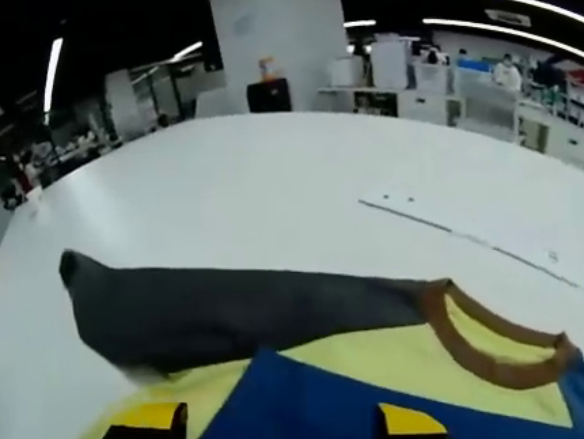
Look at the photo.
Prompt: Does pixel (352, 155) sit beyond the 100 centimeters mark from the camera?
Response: No.

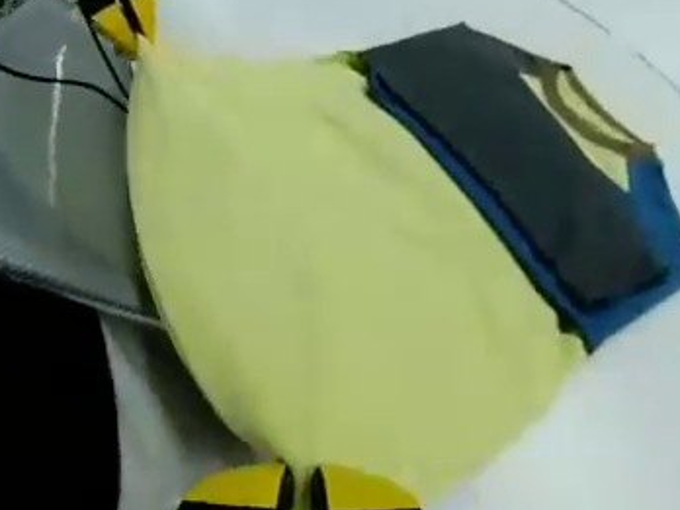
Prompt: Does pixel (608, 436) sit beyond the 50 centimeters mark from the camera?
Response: No.

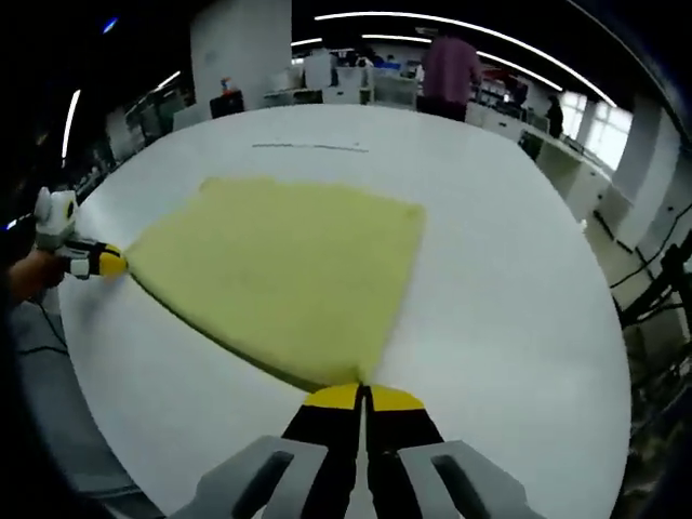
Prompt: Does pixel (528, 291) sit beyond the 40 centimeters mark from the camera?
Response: No.

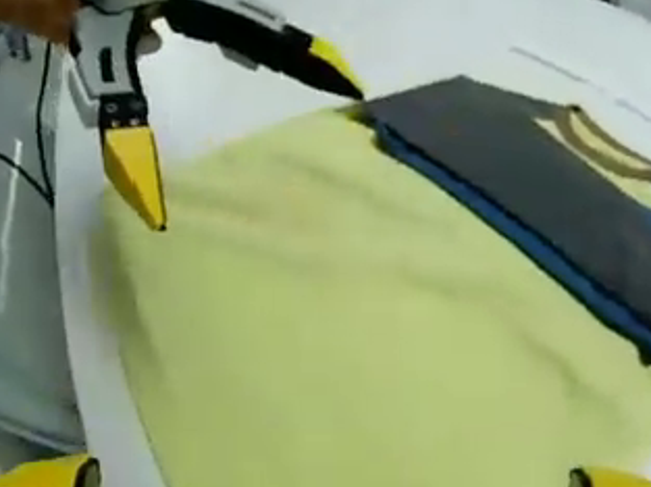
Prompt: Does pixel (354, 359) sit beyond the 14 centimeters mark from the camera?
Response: Yes.

